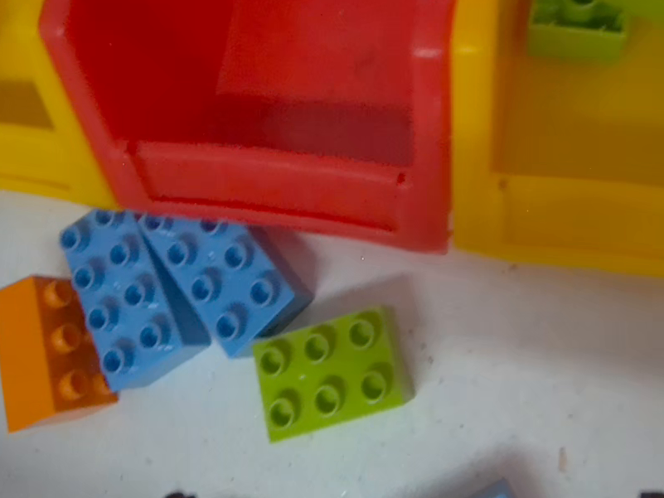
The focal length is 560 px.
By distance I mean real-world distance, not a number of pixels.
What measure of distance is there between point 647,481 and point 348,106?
0.165 meters

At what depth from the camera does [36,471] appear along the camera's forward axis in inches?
9.74

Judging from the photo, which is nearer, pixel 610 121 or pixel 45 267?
pixel 610 121

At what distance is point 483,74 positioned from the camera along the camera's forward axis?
0.439ft

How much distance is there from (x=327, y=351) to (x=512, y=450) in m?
0.071

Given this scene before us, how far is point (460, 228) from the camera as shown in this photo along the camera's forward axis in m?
0.167

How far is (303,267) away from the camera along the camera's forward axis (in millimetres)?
223

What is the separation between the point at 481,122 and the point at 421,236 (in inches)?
1.77

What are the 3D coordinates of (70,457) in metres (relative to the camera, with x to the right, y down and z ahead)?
(-0.099, 0.075, 0.243)

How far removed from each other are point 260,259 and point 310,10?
0.335ft

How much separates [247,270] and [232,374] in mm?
42

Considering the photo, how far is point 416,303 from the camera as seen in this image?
0.206m

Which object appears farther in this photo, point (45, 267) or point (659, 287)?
point (45, 267)

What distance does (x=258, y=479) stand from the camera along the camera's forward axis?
217 millimetres

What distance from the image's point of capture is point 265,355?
20.0 centimetres

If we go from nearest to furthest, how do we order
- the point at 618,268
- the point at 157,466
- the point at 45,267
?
the point at 618,268
the point at 157,466
the point at 45,267

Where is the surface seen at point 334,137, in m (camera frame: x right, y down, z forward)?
(0.002, -0.042, 0.224)

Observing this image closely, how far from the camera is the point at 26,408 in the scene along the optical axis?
8.58 inches

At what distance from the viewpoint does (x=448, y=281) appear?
0.204 metres

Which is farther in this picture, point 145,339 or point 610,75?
point 145,339

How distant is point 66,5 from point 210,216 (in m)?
0.073

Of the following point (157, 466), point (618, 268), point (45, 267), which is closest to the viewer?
point (618, 268)

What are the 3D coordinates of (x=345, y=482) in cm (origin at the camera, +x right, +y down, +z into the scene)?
(0.7, 7.7, 20.6)
